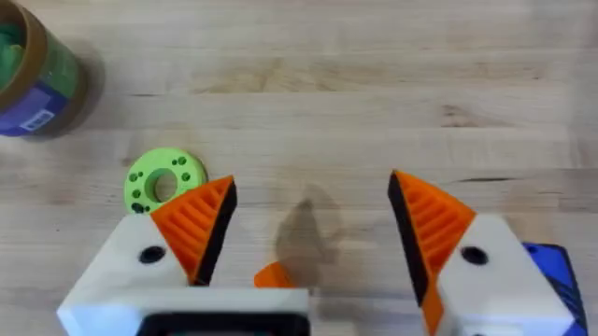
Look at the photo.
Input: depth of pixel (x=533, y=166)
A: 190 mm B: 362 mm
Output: B
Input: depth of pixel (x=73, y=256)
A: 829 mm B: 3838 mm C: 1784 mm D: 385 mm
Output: D
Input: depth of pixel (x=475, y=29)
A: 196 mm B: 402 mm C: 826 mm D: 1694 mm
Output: B
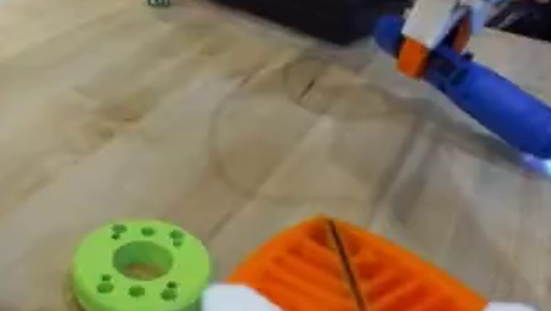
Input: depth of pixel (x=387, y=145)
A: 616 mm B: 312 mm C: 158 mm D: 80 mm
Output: A
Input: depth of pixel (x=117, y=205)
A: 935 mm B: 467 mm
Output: B
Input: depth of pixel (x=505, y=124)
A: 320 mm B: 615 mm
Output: B
